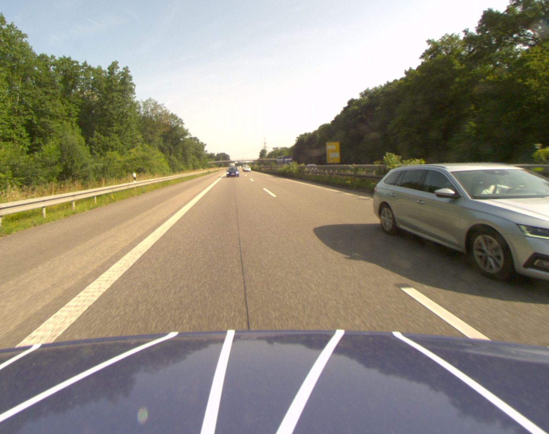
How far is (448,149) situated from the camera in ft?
188

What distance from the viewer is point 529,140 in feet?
130

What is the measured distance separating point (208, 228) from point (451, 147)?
56.7m

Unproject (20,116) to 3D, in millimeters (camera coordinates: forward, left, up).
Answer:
(49816, 45340, 17428)

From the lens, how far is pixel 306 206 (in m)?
12.9

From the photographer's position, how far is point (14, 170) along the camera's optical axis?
77.4ft

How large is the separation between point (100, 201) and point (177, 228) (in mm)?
7471

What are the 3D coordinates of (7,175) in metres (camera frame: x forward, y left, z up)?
(21.97, 20.54, 3.06)

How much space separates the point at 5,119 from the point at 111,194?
47422 mm

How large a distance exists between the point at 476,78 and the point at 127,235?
59.3m

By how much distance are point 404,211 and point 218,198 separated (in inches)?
431

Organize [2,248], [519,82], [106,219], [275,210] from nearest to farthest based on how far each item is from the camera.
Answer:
1. [2,248]
2. [106,219]
3. [275,210]
4. [519,82]

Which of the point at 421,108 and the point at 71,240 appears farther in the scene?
the point at 421,108

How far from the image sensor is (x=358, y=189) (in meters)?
8.78

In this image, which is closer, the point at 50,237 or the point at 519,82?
the point at 50,237

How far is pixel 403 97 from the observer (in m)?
78.3

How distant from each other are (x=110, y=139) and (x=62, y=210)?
61941 millimetres

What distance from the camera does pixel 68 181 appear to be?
1096 inches

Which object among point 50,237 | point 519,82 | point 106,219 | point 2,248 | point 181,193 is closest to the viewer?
point 2,248

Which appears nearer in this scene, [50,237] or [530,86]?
[50,237]

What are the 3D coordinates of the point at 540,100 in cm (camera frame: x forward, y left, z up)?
(3862, -2898, 1314)

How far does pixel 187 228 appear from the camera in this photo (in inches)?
349

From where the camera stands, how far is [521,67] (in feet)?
134
